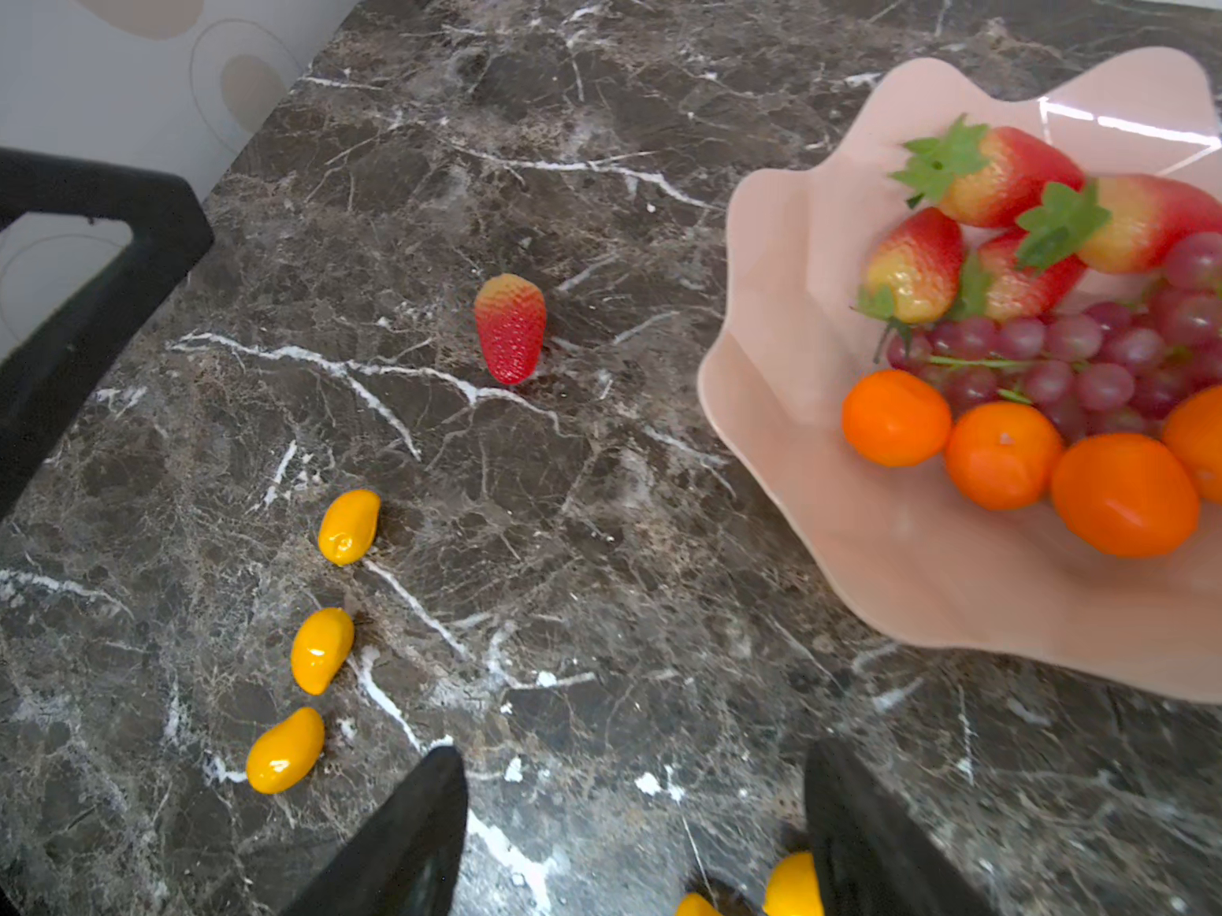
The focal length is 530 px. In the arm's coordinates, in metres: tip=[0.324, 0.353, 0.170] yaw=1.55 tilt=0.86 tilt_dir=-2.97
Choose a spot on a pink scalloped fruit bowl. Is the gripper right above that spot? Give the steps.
Pink scalloped fruit bowl: at (945, 589)
Spot straight below the gripper: (707, 720)
Error right in the picture ≈ 0.095 m
Error up in the picture ≈ 0.044 m
Picture right, in the arm's axes = (cos(yaw), sin(yaw)) = (cos(1.55), sin(1.55)) = (0.021, 1.000)
Picture up, in the arm's axes = (-sin(yaw), cos(yaw)) = (-1.000, 0.021)
Move = error right × picture right + error up × picture up = 0.095 × (0.021, 1.000) + 0.044 × (-1.000, 0.021) = (-0.042, 0.096) m
New position = tip + move = (0.324, 0.353) + (-0.042, 0.096) = (0.282, 0.449) m
Length of the move = √((-0.042)² + 0.096²) = 0.105 m
Lined up (within 0.02 m)? 0.105 ≥ 0.02, so no
